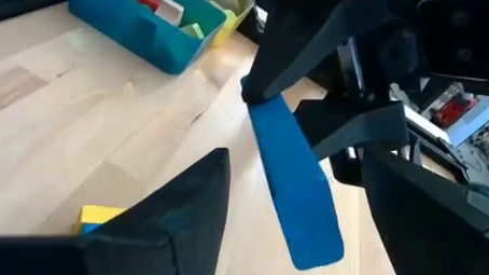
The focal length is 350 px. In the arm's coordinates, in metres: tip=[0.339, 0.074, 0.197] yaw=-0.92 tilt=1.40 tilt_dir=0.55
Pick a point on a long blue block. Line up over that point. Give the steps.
Long blue block: at (298, 183)
Going straight down, the gripper lands at: (292, 166)
Offset right in the image ≈ -0.004 m
Offset up in the image ≈ -0.017 m
Image right, in the arm's axes = (cos(yaw), sin(yaw)) = (cos(-0.92), sin(-0.92)) = (0.606, -0.796)
Image up, in the arm's axes = (-sin(yaw), cos(yaw)) = (0.796, 0.606)
Move = offset right · image right + offset up · image up = -0.004 · (0.606, -0.796) + (-0.017) · (0.796, 0.606) = (-0.016, -0.007) m
Target = tip + move = (0.339, 0.074) + (-0.016, -0.007) = (0.323, 0.067) m
Distance to move = √((-0.016)² + (-0.007)²) = 0.017 m
Lined up to begin with (within 0.02 m)? 0.017 < 0.02, so yes
